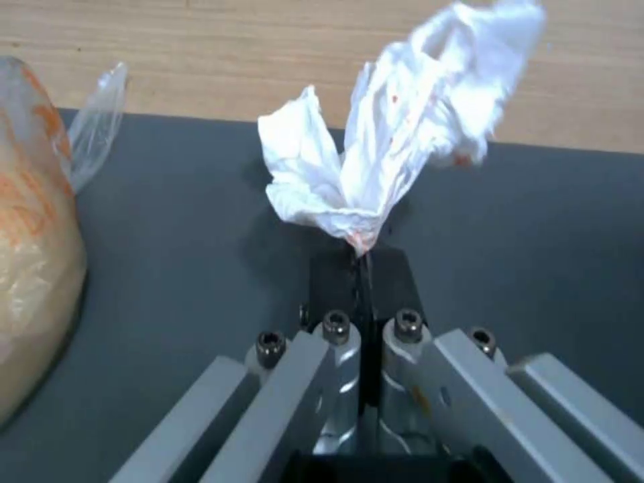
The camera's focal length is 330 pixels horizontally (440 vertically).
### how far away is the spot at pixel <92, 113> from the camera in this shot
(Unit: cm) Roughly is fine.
Approximately 17cm

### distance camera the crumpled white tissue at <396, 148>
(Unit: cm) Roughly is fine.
Approximately 12cm

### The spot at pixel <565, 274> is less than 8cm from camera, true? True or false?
False

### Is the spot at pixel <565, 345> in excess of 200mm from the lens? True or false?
False

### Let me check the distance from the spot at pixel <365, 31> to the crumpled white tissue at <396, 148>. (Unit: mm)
Approximately 168mm

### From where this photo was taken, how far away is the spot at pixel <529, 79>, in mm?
Approximately 234mm

